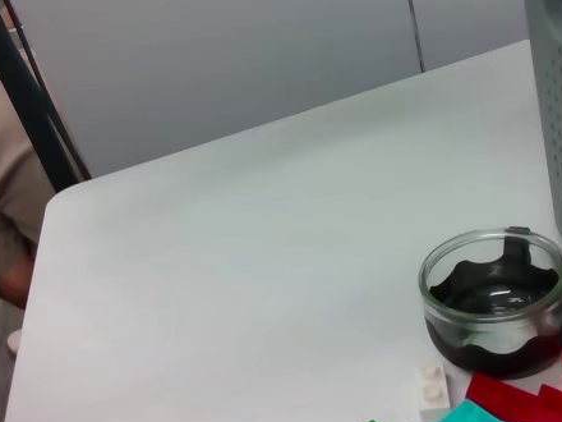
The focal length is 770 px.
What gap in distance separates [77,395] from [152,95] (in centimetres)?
42.0

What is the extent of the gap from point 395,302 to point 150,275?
7.40 inches

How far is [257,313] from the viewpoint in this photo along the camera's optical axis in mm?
491

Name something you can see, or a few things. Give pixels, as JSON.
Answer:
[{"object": "glass teacup", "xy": [494, 302]}]

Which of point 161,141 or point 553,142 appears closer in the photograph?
point 553,142

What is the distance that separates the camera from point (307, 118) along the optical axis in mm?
702

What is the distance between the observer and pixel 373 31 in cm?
78.7

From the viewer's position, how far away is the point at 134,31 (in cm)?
78.2

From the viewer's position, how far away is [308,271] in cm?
51.2

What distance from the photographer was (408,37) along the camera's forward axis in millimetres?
792

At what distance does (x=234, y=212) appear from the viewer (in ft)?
1.96

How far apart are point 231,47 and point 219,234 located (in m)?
0.28

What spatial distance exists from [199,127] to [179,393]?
44.0 centimetres

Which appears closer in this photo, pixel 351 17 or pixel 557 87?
pixel 557 87

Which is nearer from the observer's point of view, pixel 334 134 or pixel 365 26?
pixel 334 134

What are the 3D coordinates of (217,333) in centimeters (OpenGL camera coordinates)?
(-3.9, -7.6, -48.6)

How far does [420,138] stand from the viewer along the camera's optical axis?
0.62 m

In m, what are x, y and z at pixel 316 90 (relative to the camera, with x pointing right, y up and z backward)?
(0.037, 0.129, -0.821)
